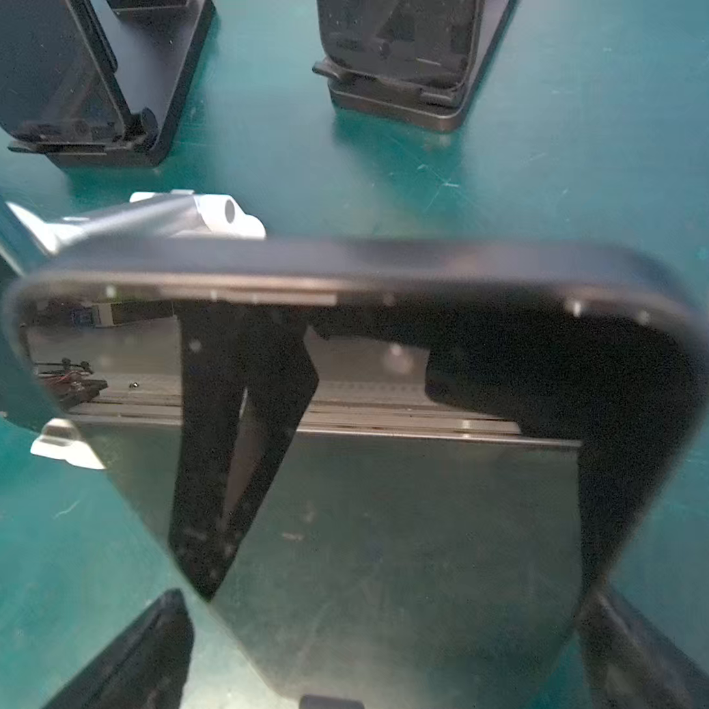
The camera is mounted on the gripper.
Looking down the gripper's axis, the fingertips are behind the dark phone at pixel 392,39 by 6.5 inches.
For the fingers to line up with the dark phone at pixel 392,39, the hand should shift 0.3 inches to the right.
In the camera picture, the jaws need to travel toward the dark phone at pixel 392,39 by going up.
